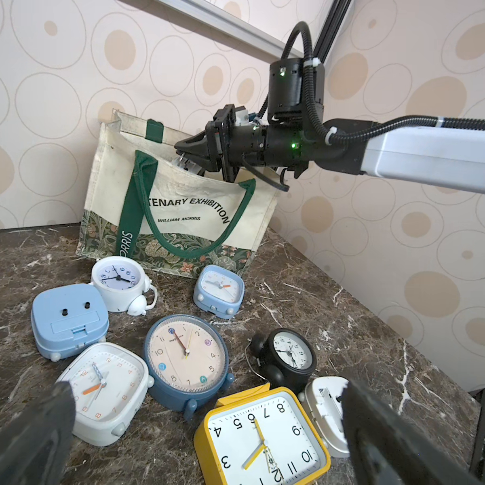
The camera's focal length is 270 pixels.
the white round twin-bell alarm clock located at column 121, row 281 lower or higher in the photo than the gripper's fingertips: higher
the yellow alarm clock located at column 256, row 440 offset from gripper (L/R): right: 5.8 centimetres
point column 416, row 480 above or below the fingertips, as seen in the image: below
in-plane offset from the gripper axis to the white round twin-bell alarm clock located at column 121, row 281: left: 14.6 centimetres; down: 17.3 centimetres
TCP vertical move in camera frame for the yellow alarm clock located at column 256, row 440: down
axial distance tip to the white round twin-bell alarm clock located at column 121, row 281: 31.7 centimetres
